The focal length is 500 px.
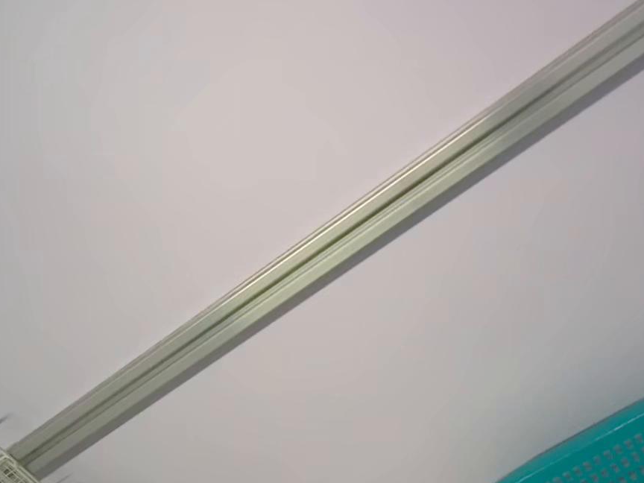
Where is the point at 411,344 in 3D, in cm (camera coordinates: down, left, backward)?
(9.3, -8.7, -46.7)

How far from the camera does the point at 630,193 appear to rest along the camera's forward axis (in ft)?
1.33

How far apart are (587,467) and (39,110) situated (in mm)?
560

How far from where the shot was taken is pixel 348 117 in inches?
16.80

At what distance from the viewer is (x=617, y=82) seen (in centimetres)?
38.9

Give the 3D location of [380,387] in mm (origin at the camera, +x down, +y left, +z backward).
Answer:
(136, -60, -482)

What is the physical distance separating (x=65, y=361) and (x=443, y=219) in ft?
1.26

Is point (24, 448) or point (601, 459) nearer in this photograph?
point (601, 459)

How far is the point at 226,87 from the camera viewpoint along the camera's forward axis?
43.4 centimetres

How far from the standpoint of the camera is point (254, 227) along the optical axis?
460mm

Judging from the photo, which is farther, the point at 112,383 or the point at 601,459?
the point at 112,383

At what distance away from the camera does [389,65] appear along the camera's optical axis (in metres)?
0.41

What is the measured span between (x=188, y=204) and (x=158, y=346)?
0.431 ft

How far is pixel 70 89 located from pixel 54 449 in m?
0.32

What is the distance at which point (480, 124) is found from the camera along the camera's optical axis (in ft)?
1.30

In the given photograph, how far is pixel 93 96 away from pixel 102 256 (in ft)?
0.41

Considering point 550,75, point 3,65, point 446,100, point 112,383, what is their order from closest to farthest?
1. point 550,75
2. point 446,100
3. point 3,65
4. point 112,383

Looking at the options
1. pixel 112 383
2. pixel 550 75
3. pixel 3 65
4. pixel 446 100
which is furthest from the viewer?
pixel 112 383

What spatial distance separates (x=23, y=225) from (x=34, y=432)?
0.20 meters

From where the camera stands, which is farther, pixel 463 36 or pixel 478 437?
pixel 478 437

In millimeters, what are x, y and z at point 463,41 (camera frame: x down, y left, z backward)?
(-146, -114, -401)

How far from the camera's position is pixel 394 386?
0.48 m

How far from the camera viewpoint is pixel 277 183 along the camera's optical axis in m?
0.45
